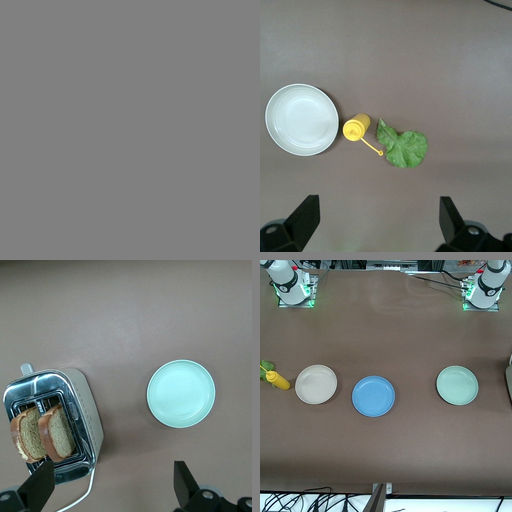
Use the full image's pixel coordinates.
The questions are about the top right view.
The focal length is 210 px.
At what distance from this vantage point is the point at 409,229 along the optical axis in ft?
2.108

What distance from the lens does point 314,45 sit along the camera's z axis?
0.548 metres

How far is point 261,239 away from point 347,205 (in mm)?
566

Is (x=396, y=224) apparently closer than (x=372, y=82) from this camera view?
No

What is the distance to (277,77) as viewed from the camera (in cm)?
56.6

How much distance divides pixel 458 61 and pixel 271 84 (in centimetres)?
51.2

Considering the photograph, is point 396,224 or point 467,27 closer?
point 467,27

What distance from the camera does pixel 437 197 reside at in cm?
62.0

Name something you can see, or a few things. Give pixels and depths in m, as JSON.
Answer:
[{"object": "green lettuce leaf", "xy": [404, 148], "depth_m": 0.577}, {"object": "beige plate", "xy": [301, 119], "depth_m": 0.581}, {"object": "yellow squeeze bottle", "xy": [355, 127], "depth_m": 0.434}]

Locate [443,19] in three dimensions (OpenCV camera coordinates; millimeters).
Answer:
(151, -277, 526)

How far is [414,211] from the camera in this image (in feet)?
2.069

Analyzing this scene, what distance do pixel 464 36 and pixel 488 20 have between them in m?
0.073

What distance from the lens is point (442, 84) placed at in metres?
0.557

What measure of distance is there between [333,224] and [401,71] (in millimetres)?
510

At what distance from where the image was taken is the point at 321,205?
2.083ft

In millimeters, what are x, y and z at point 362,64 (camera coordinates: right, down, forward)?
(-63, -165, 553)

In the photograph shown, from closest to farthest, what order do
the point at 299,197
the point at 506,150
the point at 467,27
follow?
the point at 467,27 < the point at 506,150 < the point at 299,197

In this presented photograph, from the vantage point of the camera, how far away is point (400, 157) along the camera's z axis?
22.71 inches
